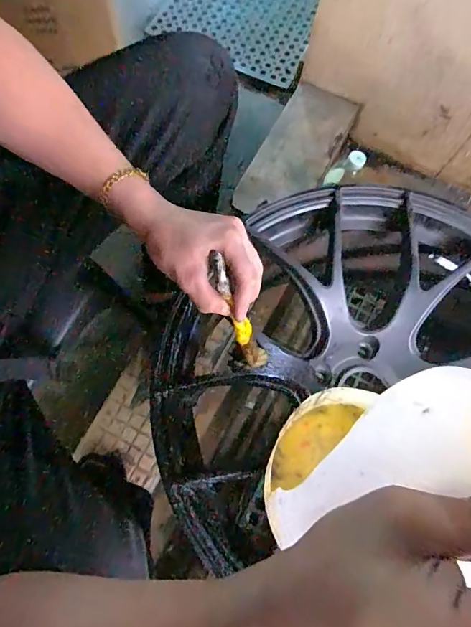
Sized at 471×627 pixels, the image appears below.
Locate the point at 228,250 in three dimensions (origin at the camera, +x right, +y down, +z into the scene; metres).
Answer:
(-0.006, -0.055, 0.343)

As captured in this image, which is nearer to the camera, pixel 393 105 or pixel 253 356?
pixel 253 356

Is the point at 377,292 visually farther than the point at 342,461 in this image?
Yes

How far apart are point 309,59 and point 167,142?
0.612 m

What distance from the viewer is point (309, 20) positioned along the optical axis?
1178 mm

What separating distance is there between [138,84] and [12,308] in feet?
0.943

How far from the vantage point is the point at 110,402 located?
2.353 feet

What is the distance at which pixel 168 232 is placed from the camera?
344 millimetres

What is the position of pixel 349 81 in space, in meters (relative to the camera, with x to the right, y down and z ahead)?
(0.254, -0.517, 0.887)

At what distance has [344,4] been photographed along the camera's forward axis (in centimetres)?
76.9

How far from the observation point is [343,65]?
0.863m

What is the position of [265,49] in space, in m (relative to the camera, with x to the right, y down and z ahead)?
(0.086, -0.760, 1.145)

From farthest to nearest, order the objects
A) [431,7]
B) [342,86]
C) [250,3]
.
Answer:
[250,3] > [342,86] > [431,7]

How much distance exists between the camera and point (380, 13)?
75.2 cm

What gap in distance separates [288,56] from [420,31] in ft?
1.552

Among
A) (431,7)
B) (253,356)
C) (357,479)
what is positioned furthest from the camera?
(431,7)

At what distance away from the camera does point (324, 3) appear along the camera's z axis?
2.565ft

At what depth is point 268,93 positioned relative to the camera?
1.123 metres

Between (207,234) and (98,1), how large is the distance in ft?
2.795

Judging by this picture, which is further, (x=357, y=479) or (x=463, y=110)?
(x=463, y=110)

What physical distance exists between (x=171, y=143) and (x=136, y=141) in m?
0.042

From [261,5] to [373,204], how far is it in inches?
40.68

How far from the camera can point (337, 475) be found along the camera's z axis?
187mm
